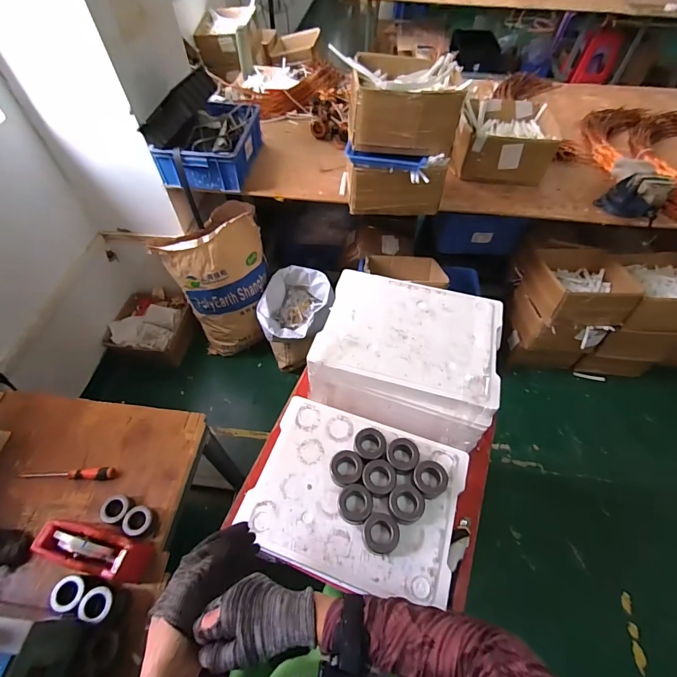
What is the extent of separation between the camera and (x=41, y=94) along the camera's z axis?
3.937 ft

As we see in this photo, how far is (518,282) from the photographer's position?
1.734 m

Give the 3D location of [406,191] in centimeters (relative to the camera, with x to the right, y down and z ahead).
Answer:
(21.9, -47.4, 116.2)

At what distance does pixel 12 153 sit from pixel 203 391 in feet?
3.593

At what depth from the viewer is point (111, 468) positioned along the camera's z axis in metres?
0.852

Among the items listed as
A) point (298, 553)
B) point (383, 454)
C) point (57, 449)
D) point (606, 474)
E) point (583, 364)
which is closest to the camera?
point (298, 553)

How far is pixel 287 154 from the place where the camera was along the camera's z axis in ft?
4.967

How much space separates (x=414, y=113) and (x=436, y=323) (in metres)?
0.648

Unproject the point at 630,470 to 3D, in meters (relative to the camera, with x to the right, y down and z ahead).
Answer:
(1.227, 0.553, 1.519)

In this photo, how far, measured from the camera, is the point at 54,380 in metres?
1.495

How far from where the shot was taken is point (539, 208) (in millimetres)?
1291

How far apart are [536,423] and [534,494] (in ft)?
1.145

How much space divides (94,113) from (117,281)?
0.681m

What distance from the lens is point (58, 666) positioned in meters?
0.597

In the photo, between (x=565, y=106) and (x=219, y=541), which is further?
(x=565, y=106)

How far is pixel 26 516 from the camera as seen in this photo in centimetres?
80.4

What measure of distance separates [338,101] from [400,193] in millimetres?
768

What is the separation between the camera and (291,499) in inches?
26.12

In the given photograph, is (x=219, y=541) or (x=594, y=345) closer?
(x=219, y=541)

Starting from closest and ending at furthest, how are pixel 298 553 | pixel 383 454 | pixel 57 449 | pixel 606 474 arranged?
1. pixel 298 553
2. pixel 383 454
3. pixel 57 449
4. pixel 606 474

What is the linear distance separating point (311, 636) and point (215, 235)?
127.7 cm

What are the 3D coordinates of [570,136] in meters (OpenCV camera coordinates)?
(1.074, -0.934, 1.671)

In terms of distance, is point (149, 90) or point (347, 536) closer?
point (347, 536)
